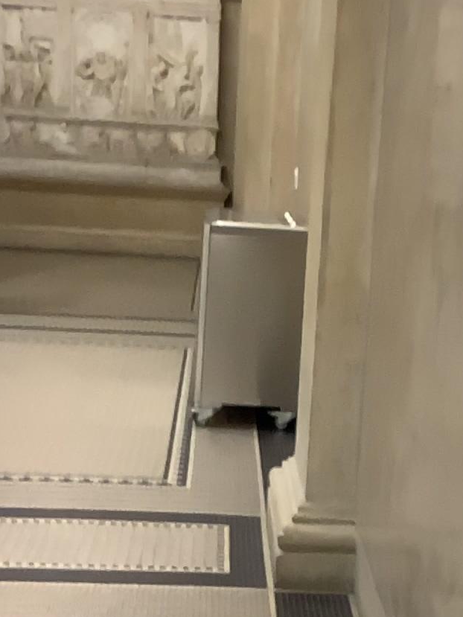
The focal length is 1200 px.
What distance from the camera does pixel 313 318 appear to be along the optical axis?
407 cm

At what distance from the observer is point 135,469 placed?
5001 mm

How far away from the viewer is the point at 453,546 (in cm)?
239

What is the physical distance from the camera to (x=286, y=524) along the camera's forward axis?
13.6 feet

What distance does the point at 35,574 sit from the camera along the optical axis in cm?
398

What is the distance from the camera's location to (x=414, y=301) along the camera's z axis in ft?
9.78

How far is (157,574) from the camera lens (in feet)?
13.2

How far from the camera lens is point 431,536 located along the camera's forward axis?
8.58 ft
